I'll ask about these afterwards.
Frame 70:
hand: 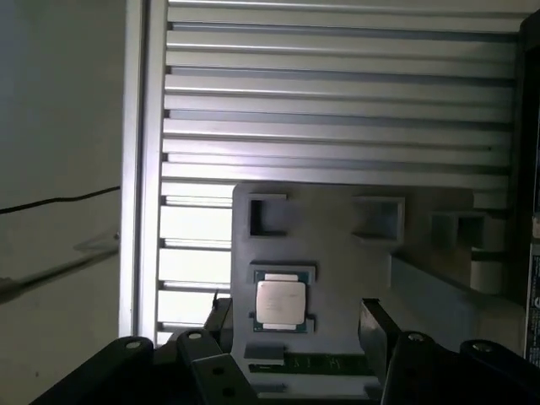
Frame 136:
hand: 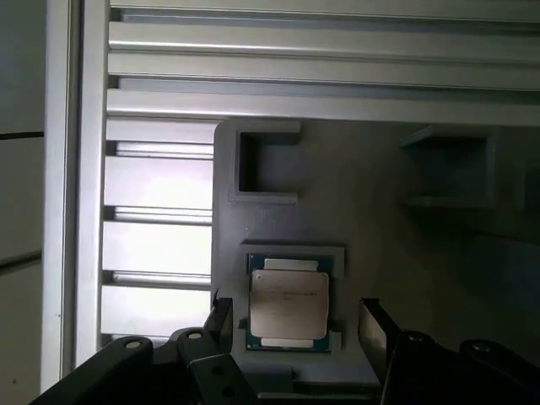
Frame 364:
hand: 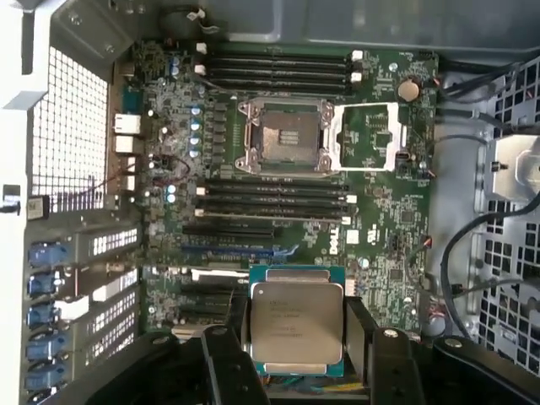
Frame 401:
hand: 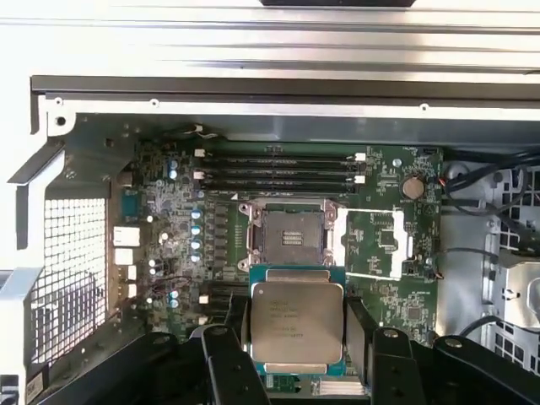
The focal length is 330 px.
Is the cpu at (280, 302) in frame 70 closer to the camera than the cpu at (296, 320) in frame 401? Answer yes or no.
No
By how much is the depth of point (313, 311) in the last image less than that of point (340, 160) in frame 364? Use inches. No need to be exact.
7
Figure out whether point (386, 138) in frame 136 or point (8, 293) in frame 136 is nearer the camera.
point (386, 138) in frame 136
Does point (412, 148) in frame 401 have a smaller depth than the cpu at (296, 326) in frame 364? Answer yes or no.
No
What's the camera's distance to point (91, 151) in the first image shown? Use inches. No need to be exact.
46
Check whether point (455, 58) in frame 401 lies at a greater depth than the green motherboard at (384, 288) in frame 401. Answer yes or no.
No
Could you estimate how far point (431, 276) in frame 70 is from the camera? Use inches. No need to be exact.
9
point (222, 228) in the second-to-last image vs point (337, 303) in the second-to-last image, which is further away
point (222, 228) in the second-to-last image
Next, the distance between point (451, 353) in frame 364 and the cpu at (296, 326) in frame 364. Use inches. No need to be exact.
3
